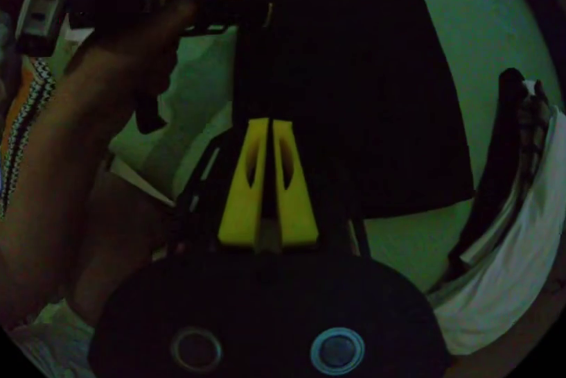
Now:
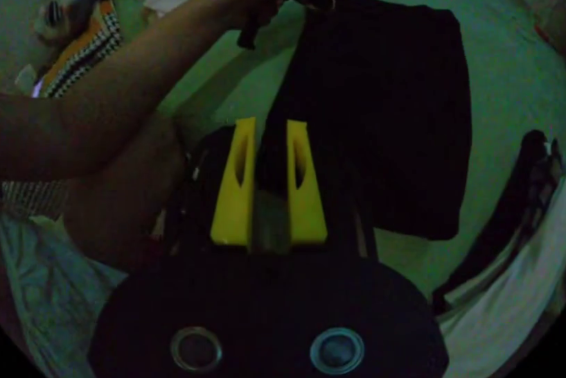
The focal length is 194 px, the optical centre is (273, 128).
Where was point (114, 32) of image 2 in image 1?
[47, 77]
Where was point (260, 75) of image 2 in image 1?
[203, 85]
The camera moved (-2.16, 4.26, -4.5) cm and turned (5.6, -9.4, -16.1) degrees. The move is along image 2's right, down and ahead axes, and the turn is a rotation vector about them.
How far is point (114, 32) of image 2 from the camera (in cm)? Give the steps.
Match in image 1: (47, 77)
Lens distortion: too large to triangulate
Estimated depth ≈ 63.4 cm
